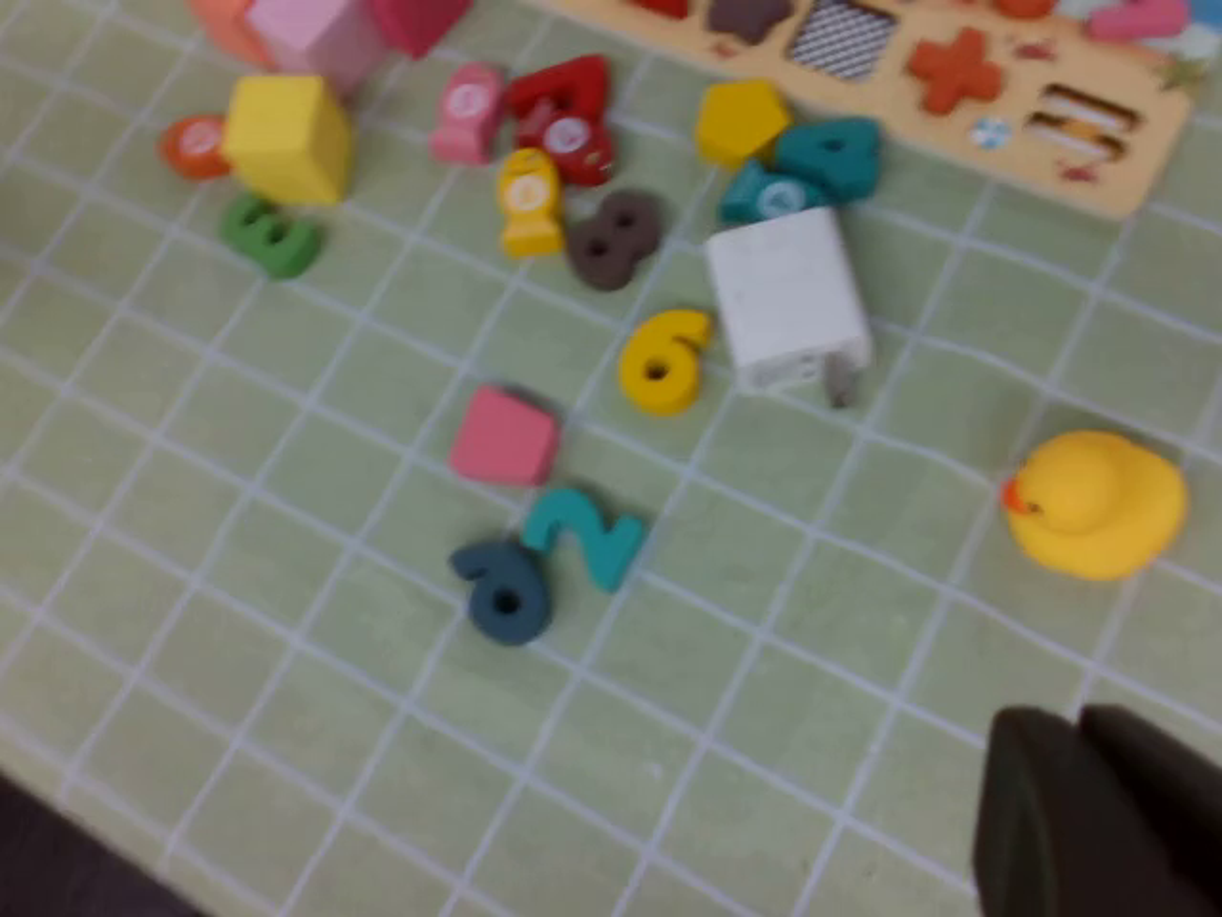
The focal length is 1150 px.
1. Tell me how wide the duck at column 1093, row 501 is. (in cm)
roughly 5.2 cm
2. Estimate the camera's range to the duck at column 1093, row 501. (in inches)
roughly 13.8 in
